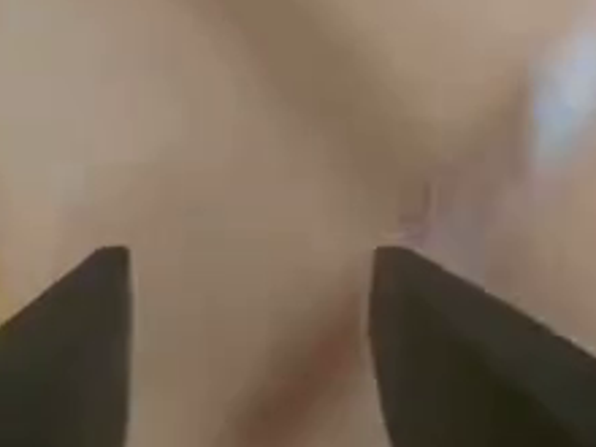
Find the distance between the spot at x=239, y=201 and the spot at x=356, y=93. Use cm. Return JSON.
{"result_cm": 4.1}
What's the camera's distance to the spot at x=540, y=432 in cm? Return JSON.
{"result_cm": 7.2}
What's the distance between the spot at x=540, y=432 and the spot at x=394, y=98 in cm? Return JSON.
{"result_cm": 16.2}
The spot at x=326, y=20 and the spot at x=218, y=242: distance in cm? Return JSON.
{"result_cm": 6.4}
